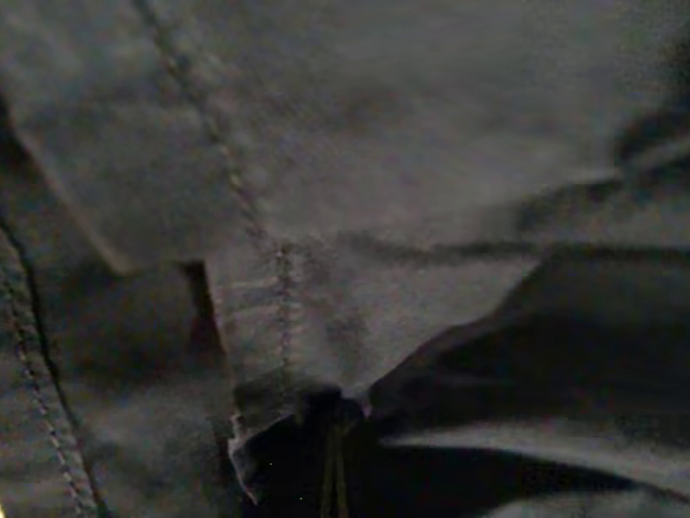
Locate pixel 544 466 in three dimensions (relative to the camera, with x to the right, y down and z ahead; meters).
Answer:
(0.057, 0.059, 0.132)

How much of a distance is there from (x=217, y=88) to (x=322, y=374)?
60 millimetres

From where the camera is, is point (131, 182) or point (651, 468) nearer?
point (131, 182)

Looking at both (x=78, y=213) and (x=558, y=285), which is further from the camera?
(x=558, y=285)

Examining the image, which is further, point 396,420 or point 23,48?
point 396,420

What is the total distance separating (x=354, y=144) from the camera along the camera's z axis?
0.09m

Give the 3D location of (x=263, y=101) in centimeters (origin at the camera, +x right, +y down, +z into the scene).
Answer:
(-1.4, -2.7, 8.1)

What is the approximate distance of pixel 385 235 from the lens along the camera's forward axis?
3.94 inches

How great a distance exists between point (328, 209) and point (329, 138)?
0.044 feet

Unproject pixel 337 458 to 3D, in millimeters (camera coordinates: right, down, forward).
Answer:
(-1, 32, 75)

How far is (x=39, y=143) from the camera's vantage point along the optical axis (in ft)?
0.24

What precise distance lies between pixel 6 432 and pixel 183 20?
0.08 metres

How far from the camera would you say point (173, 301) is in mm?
89

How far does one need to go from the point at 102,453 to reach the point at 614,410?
0.13m

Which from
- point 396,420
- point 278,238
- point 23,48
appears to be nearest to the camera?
point 23,48

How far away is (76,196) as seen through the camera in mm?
76

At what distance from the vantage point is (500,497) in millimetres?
133

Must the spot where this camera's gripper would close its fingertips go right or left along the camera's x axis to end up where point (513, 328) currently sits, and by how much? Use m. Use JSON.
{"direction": "right", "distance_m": 0.047}

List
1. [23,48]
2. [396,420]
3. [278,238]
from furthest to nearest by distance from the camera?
[396,420], [278,238], [23,48]

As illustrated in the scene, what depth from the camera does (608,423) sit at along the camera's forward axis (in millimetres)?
130

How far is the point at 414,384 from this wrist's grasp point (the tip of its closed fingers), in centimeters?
3.1

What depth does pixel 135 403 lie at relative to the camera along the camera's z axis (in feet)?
0.30

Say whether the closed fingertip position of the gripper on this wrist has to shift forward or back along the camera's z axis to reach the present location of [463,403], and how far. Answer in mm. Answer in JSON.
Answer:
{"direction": "forward", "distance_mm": 25}

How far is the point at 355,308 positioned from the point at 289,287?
1.7 cm

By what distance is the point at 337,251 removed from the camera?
0.311 ft

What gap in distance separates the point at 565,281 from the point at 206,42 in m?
0.10

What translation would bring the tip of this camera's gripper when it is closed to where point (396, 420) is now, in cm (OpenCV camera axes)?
(1.5, 0.6, 2.0)
